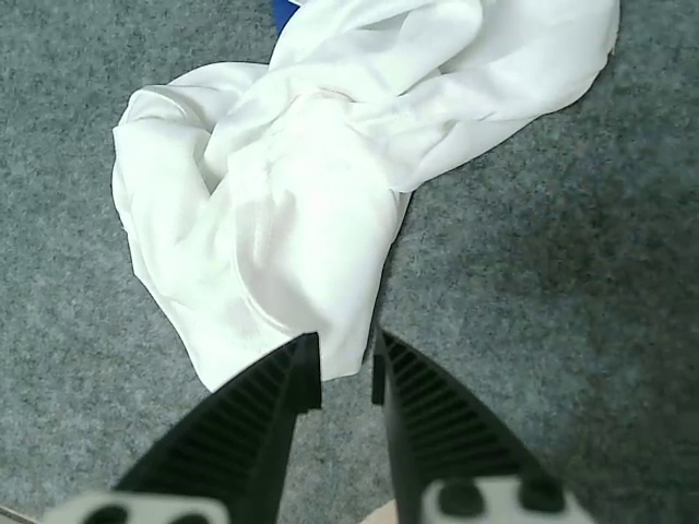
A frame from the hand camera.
Question: If I'm looking through this camera, how far away is the white shirt located at 296,209?
Options: 5.5 inches | 3.6 inches | 8.5 inches
Answer: 8.5 inches

Question: Guess how far the spot at 34,292 is from the lens.
Options: 2.8 inches | 5.5 inches | 1.4 inches | 10.9 inches
Answer: 10.9 inches

Question: Judging from the image, how far is the spot at 513,221 from the white shirt located at 296,209?
Options: 1.8 inches | 2.7 inches | 4.0 inches | 1.2 inches
Answer: 4.0 inches

Question: Identify whichever of the spot at 354,376 and the spot at 238,242 lies farther from the camera.
Options: the spot at 238,242 | the spot at 354,376
Answer: the spot at 354,376

Question: The spot at 307,473 is how far from the spot at 461,58?
Options: 32.7 inches | 8.2 inches | 65.3 inches | 16.3 inches
Answer: 8.2 inches

Question: From where this photo was taken, how far away is the spot at 513,221?
Options: 16.9 inches | 9.2 inches
Answer: 9.2 inches

